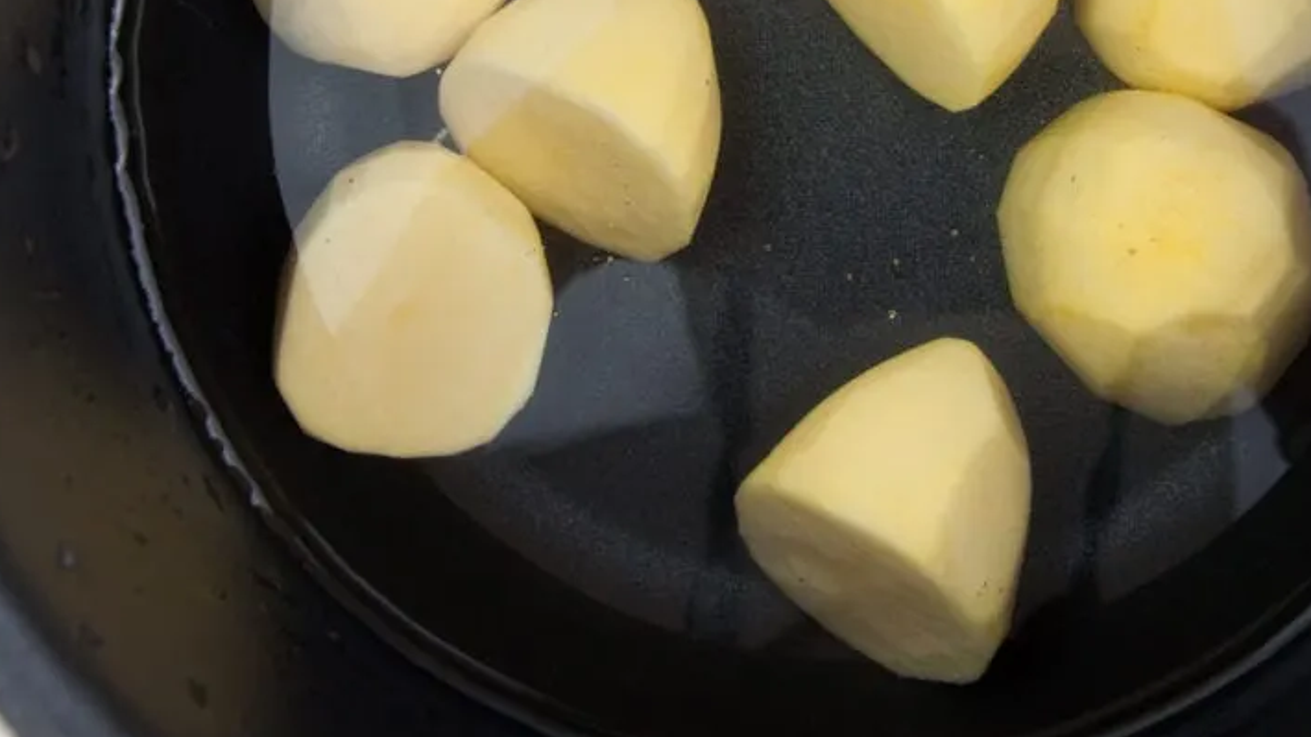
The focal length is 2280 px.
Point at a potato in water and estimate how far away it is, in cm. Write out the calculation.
Pixel: (900, 512)
Endpoints: (887, 667), (922, 344)
Apparent span = sqrt((922 - 887)^2 + (667 - 344)^2) = 325 px
Actual span ≈ 4.7 cm
Depth = focal length * actual span / apparent span = 2280 * 4.7 / 325 = 33.0 cm
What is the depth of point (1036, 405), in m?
0.35
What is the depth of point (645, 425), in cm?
35.5
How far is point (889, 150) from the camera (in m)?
0.36
